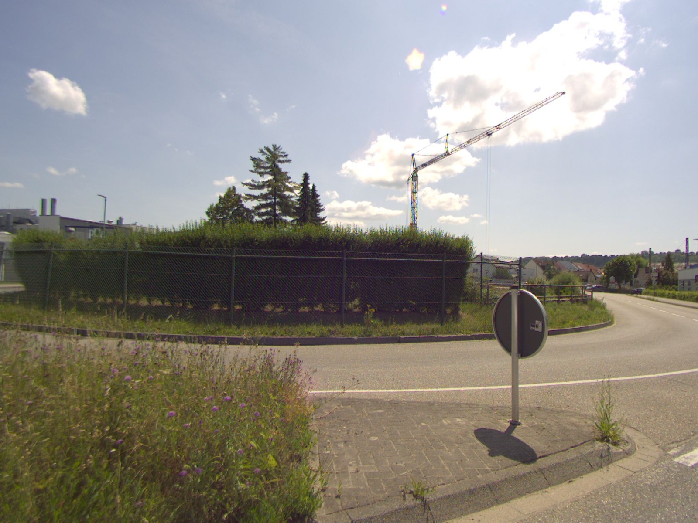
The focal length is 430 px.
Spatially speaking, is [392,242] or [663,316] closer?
[392,242]

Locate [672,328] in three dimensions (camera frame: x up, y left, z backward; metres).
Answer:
(-2.07, -10.44, -13.67)

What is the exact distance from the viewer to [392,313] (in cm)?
1269

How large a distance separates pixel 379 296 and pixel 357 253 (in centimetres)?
230

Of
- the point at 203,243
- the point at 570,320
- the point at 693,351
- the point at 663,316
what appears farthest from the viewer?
the point at 663,316

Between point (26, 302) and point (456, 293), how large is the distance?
44.1ft

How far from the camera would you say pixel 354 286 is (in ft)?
42.5

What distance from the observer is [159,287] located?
43.1ft

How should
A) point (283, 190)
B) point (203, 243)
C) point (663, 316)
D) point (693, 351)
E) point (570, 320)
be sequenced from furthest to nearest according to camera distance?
1. point (283, 190)
2. point (663, 316)
3. point (570, 320)
4. point (203, 243)
5. point (693, 351)

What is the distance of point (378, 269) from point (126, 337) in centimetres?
689

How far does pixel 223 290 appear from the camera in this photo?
12.6 metres

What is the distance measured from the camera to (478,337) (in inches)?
414

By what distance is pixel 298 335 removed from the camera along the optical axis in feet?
33.0

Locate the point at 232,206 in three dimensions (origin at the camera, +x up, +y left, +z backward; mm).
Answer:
(6823, 15054, -55686)

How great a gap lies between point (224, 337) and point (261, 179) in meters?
51.5

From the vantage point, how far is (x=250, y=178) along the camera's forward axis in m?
57.2

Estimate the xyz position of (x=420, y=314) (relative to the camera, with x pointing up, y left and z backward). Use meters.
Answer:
(-1.53, -2.13, -12.83)

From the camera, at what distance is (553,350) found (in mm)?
8645

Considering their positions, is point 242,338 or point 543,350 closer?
point 543,350

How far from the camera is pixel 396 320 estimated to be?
10942 millimetres

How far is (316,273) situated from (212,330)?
362 centimetres

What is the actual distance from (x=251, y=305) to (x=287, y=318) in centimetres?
160

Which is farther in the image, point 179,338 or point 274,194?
point 274,194
